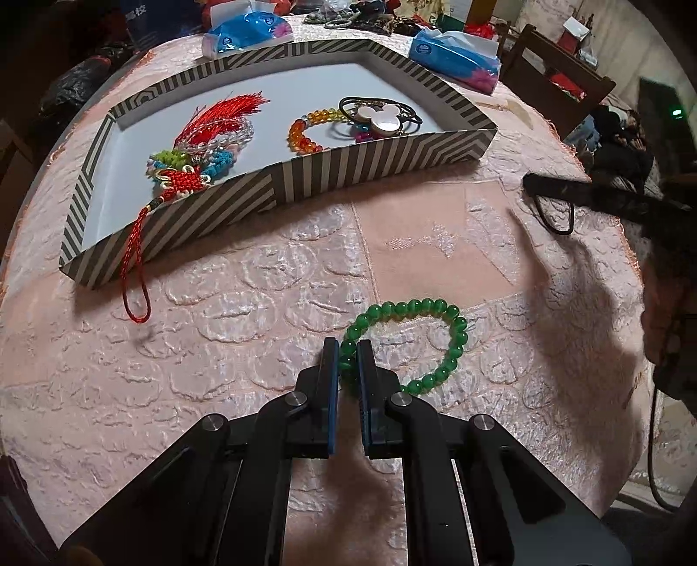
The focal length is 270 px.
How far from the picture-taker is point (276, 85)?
8.66 inches

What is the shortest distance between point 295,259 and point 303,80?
22.5 centimetres

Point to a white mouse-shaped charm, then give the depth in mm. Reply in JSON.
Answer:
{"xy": [379, 116], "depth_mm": 181}

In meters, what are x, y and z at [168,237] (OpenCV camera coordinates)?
(-0.100, -0.027, 0.127)

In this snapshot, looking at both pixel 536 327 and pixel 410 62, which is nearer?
pixel 536 327

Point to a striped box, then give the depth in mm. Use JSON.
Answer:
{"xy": [301, 173], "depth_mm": 136}

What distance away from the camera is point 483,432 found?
6.2cm

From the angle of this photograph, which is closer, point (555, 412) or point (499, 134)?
point (555, 412)

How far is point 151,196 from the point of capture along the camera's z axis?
0.15 metres

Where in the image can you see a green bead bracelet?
(435,330)

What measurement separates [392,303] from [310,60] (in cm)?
30.7

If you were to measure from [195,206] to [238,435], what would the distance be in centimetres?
11.0

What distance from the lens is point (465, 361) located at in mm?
129

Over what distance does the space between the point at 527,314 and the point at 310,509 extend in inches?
6.59

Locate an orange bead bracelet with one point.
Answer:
[300,126]

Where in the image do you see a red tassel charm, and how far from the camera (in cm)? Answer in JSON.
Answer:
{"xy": [209, 126], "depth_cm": 18.1}

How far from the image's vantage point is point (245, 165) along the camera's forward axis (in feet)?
0.55

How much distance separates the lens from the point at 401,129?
0.19 metres

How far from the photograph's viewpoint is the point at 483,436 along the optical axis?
0.06 metres

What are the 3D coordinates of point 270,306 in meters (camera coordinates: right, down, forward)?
(-0.038, 0.010, 0.133)

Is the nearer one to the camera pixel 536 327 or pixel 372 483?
pixel 372 483

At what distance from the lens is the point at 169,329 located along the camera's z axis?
0.12 metres
